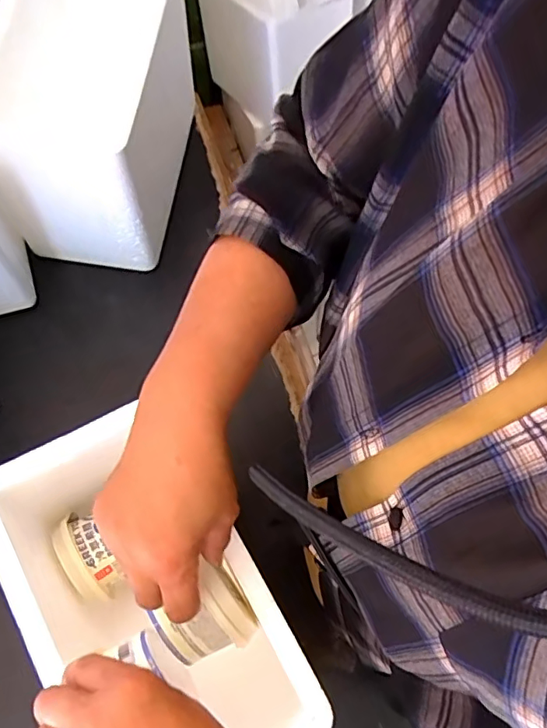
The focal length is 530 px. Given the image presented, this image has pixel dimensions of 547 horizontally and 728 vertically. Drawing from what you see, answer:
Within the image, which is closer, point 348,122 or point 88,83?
point 348,122

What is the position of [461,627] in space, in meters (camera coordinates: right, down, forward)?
(0.080, 0.113, 0.211)

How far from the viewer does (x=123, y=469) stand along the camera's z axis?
0.33m

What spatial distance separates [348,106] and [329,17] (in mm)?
516

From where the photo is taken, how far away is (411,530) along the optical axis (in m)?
0.25

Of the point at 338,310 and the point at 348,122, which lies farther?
the point at 338,310

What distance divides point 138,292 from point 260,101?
1.236ft

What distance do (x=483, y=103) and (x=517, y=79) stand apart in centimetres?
1.5

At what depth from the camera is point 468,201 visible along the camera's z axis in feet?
0.81

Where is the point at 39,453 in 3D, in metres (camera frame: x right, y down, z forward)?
(-0.181, 0.073, 0.404)

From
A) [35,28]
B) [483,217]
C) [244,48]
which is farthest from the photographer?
[244,48]

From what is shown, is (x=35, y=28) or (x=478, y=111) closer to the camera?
(x=478, y=111)

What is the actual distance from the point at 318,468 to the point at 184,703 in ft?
0.51

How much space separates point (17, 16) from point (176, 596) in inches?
21.98

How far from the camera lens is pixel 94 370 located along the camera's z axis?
66.1 centimetres

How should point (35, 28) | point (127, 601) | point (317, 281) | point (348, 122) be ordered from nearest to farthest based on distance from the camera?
point (348, 122)
point (317, 281)
point (127, 601)
point (35, 28)

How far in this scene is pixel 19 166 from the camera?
2.048 ft

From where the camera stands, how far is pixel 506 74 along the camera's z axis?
0.783 ft

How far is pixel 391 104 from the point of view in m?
0.32

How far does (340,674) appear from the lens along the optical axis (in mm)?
484

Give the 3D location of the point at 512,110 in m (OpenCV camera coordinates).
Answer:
(0.094, -0.095, 0.236)

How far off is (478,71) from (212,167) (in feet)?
1.86

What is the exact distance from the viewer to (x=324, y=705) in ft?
1.08
